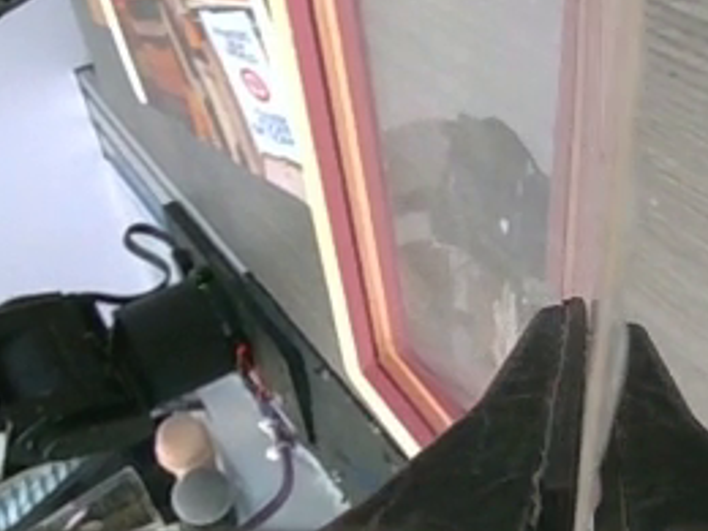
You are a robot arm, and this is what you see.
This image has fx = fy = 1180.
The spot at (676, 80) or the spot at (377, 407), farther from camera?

the spot at (377, 407)

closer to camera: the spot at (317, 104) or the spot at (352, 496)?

the spot at (317, 104)

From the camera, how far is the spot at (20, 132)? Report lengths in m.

0.961 m

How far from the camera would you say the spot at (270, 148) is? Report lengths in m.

0.499 m

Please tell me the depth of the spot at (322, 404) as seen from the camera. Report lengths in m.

0.635 m

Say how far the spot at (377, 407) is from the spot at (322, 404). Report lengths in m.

0.173 m

